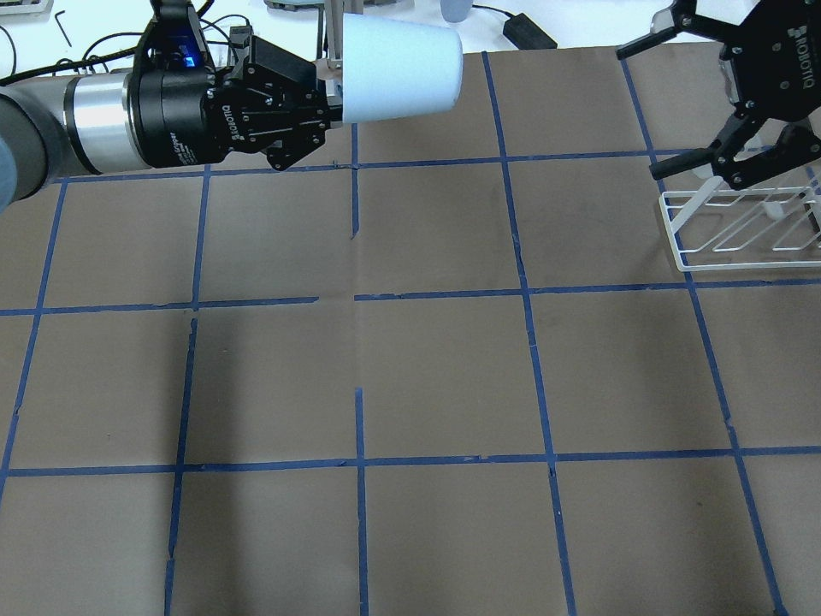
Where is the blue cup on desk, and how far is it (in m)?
(451, 10), 1.187 m
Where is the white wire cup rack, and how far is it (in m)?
(729, 229), 0.868 m
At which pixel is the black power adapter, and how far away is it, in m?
(523, 33), 1.155 m
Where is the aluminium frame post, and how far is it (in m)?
(334, 38), 1.004 m
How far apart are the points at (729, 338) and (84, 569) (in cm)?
91.0
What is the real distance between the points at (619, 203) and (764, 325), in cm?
26.4
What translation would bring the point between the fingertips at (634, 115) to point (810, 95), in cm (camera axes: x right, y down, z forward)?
9.4, 0.2, -4.6
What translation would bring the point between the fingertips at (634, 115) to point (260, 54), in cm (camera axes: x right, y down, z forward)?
-27.4, -3.9, -1.5
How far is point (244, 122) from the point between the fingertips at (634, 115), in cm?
29.3
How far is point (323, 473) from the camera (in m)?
0.781
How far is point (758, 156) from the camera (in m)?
0.433
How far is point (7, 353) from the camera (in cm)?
87.9
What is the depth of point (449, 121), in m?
1.005
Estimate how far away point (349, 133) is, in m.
1.012
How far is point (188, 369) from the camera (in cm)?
85.2
